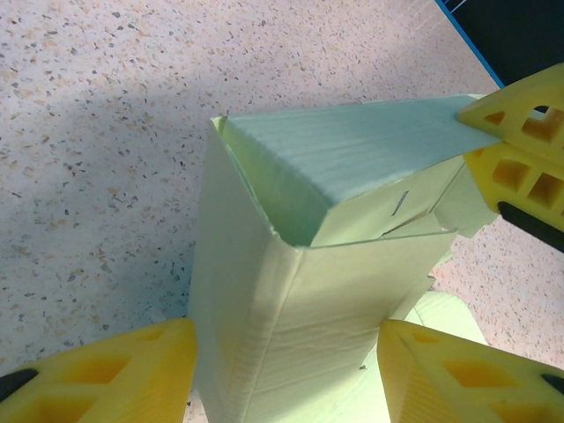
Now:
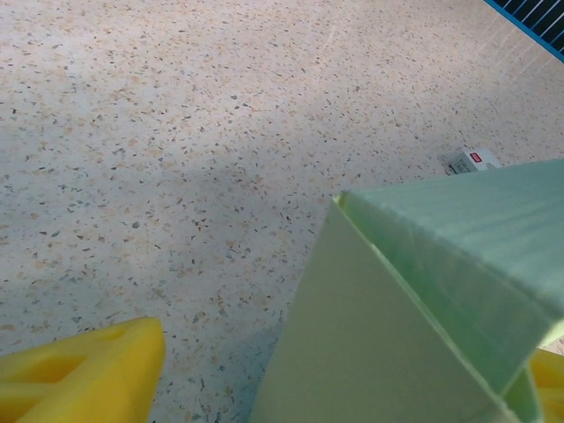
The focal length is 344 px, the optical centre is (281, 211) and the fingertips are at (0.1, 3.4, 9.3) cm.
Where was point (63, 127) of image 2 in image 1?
out of view
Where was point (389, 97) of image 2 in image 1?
[295, 37]
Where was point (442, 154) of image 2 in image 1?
[343, 103]
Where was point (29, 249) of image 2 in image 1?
out of view
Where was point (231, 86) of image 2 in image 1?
[112, 1]
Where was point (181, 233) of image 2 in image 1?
[50, 179]
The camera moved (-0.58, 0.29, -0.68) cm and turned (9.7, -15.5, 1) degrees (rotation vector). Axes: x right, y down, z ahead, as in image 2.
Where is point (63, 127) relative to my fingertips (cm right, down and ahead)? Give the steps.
Match in image 1: out of view, so can't triangulate
Depth: about 17.3 cm
Right of the camera: about -11.2 cm
Down from the camera: about -4.3 cm
From the fingertips = (right, down, depth) - fingertips = (-11.2, -4.3, 17.3) - (0.1, 3.4, 9.3) = (-11.3, -7.7, 8.0) cm
Between the fingers? no
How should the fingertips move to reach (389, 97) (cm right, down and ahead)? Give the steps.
Match in image 1: (295, 37)
Lens distortion: small
With the camera's turn undone = (295, 37) rotated by (-9.7, 15.5, -1) degrees = (385, 98)
Disparity in x = 385 - 389 = -4 px, too small to triangulate
Depth: about 28.6 cm
Right of the camera = (x - centre x) * depth / focal length = (389 - 281) * 28.6 / 344 = 9.0 cm
Down from the camera = (y - centre y) * depth / focal length = (97 - 211) * 28.6 / 344 = -9.5 cm
From the fingertips = (right, down, depth) - fingertips = (9.0, -9.5, 28.6) - (0.1, 3.4, 9.3) = (8.9, -12.9, 19.3) cm
Between the fingers? no
